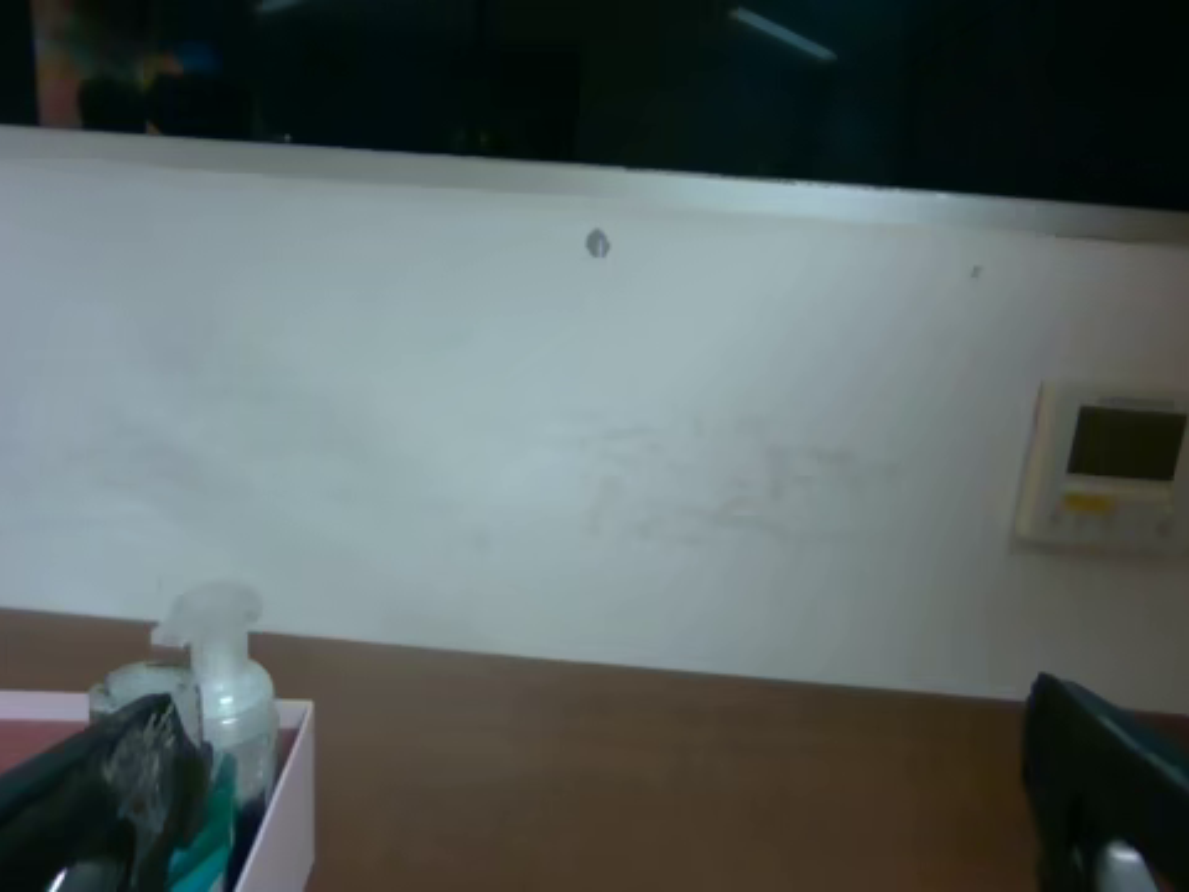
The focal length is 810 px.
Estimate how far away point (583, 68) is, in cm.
58.8
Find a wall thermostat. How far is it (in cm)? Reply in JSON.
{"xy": [1120, 457], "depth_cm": 60.4}
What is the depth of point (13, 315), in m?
0.63
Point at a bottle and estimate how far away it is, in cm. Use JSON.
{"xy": [214, 608], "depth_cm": 33.1}
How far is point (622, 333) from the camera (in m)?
0.61
